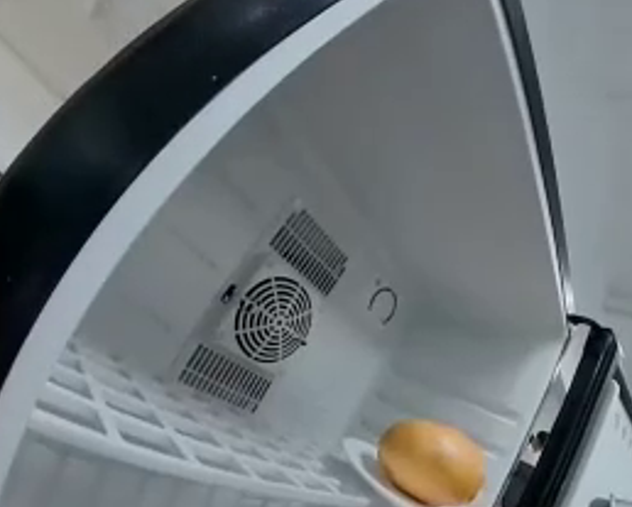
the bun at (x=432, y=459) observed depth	26.8 cm
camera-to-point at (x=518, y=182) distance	21.9 cm
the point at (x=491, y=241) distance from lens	28.2 cm
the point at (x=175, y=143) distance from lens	8.9 cm
